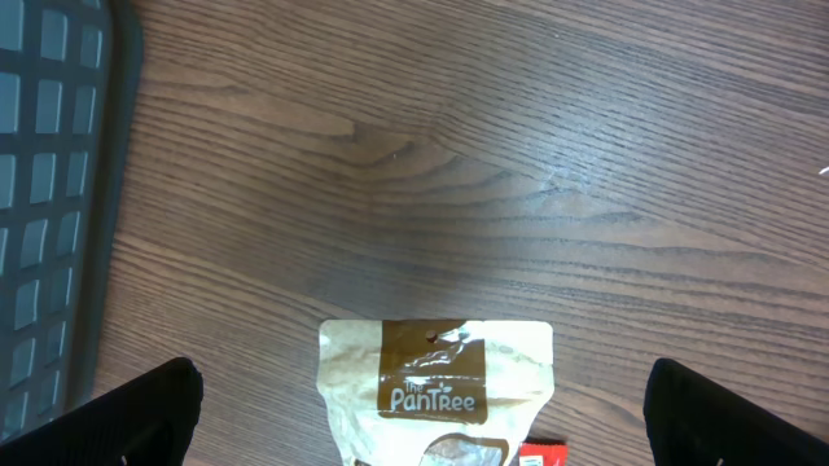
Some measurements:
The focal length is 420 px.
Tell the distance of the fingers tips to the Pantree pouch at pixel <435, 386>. 0.187 metres.
